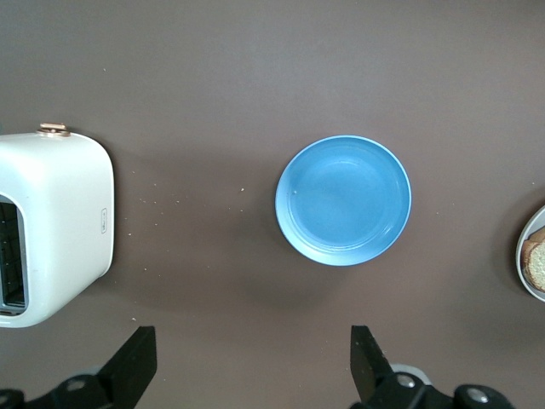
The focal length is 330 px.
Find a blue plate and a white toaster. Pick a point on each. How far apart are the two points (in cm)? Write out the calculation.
Blue plate: at (342, 200), depth ≈ 50.4 cm
White toaster: at (51, 225), depth ≈ 36.8 cm
Gap across the image ≈ 35.6 cm
Depth gap = 50.4 − 36.8 = 13.6 cm
Straight-line distance = √(gap across the image² + depth gap²) = √(35.6² + 13.6²) = 38.1 cm
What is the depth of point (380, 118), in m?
0.475
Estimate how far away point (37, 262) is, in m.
0.368
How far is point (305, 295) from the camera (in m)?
0.555
